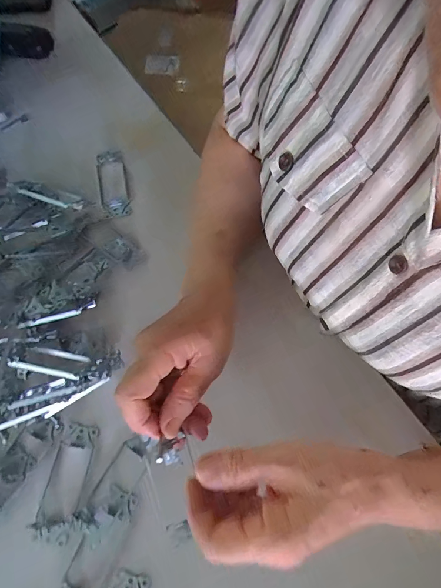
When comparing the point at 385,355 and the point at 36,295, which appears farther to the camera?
the point at 36,295

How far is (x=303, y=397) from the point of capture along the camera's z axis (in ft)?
1.193

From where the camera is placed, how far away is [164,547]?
1.013 ft

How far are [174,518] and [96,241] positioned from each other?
31.2cm

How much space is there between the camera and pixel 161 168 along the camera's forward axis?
0.431 m

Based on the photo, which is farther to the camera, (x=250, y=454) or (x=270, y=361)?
(x=270, y=361)

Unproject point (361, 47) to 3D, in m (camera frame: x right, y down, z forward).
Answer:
(0.082, -0.143, 0.192)

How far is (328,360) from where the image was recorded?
0.365 m

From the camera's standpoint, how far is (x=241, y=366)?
1.235 feet

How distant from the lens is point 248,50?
0.927 feet

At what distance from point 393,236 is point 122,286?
279 mm

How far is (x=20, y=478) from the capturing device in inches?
12.83

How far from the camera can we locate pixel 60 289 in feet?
1.207

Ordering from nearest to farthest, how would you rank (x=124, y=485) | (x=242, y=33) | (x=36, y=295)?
(x=242, y=33), (x=124, y=485), (x=36, y=295)

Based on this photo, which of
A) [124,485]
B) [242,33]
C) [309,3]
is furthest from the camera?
[124,485]

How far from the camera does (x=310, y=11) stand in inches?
8.28

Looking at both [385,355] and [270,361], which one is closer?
[385,355]

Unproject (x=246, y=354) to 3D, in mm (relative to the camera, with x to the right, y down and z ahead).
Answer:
(30, 69, 377)

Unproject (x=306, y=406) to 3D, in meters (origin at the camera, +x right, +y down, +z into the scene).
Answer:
(0.093, 0.123, 0.360)

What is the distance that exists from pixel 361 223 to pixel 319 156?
0.181ft

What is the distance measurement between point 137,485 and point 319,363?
0.224m

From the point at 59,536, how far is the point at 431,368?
35.3 cm

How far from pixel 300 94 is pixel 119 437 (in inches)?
13.56
